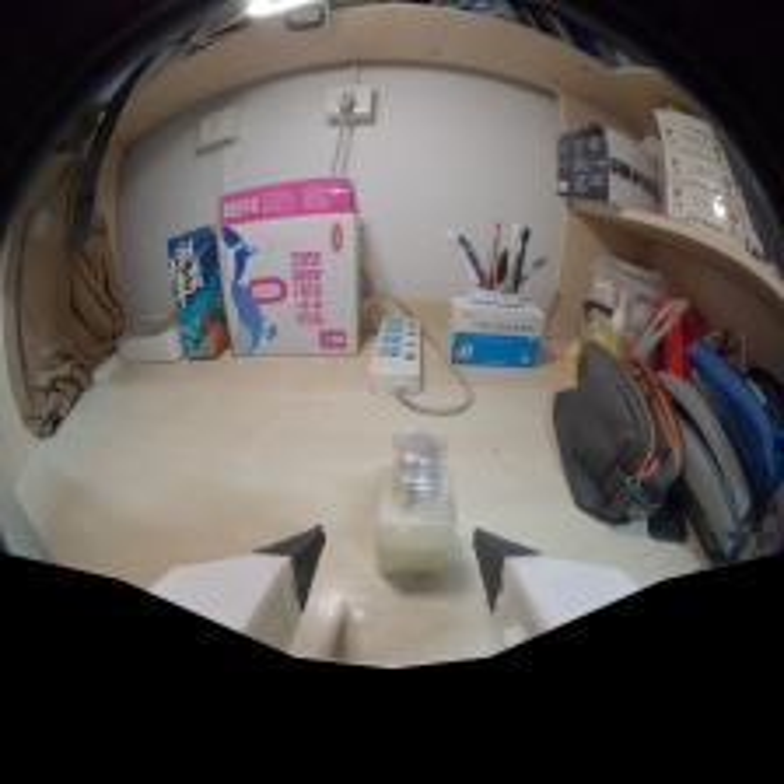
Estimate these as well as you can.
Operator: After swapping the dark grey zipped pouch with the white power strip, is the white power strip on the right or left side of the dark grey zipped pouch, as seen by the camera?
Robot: Right.
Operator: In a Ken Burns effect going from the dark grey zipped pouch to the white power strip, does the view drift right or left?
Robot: Left.
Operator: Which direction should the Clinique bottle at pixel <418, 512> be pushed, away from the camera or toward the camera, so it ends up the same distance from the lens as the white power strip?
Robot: Away from the camera.
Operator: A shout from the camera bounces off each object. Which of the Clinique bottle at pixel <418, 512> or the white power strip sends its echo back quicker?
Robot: The Clinique bottle.
